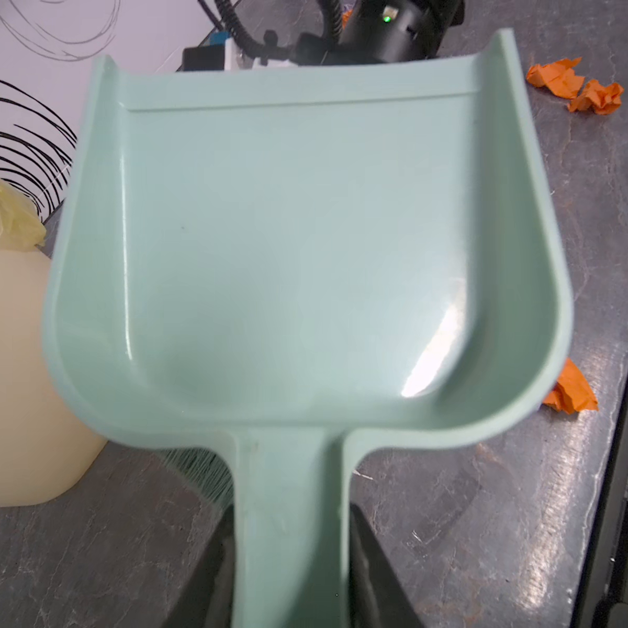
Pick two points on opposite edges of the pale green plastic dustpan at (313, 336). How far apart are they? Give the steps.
Physical size ≈ 13.1 cm
Edge pixels: (46, 355), (571, 318)
Size in the image = √((571 − 46)² + (355 − 318)²) = 526 px
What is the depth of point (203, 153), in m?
0.130
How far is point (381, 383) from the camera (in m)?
0.114
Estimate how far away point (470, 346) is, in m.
0.112
